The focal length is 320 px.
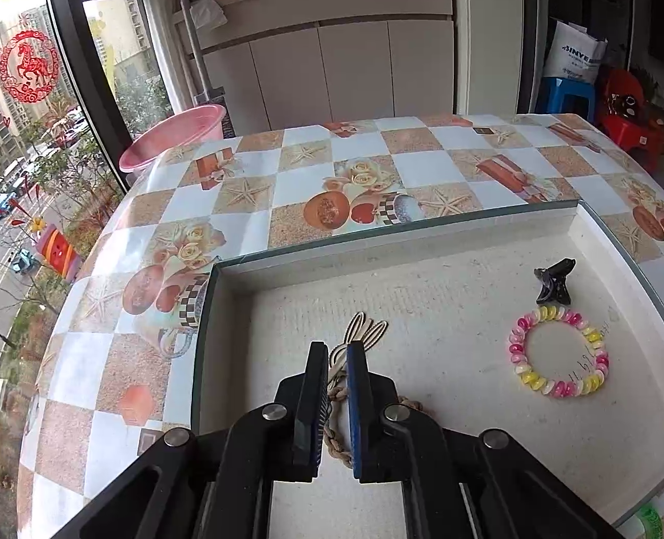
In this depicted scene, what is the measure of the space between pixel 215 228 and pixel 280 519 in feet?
0.79

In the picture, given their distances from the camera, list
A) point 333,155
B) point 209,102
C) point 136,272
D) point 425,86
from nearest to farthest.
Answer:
point 136,272
point 333,155
point 209,102
point 425,86

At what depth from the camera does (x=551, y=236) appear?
0.21 m

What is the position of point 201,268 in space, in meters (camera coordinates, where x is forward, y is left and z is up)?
(0.247, 0.108, 0.001)

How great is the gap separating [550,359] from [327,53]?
4.439 feet

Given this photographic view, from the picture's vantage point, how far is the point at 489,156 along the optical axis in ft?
1.02

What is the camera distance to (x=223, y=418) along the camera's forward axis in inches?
6.10

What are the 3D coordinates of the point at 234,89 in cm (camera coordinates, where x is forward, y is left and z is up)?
(118.8, 43.3, 79.0)

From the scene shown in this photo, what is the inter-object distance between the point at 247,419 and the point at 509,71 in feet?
4.91

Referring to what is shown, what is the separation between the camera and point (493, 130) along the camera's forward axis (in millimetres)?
353

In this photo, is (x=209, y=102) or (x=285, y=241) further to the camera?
(x=209, y=102)

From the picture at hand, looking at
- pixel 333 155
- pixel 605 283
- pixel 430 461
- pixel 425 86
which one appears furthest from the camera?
pixel 425 86

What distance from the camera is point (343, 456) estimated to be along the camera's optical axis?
13.6cm

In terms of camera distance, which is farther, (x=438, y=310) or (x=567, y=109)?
(x=567, y=109)

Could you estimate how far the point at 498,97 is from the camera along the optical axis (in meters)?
1.10

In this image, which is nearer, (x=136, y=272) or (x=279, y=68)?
(x=136, y=272)

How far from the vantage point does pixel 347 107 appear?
4.279ft

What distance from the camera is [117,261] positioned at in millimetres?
262

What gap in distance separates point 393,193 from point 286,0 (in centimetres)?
118.3

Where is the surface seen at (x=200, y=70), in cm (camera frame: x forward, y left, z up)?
(103.7, 54.8, 81.7)

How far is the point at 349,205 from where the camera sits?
0.908 feet

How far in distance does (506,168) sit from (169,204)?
371mm

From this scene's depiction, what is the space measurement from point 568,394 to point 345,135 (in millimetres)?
365
